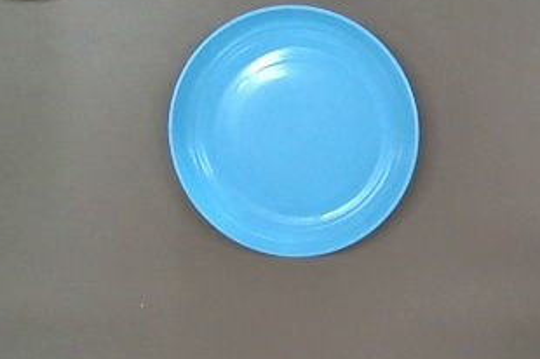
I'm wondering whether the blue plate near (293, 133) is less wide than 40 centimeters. Yes
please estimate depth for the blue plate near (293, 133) Depth: 555 millimeters.
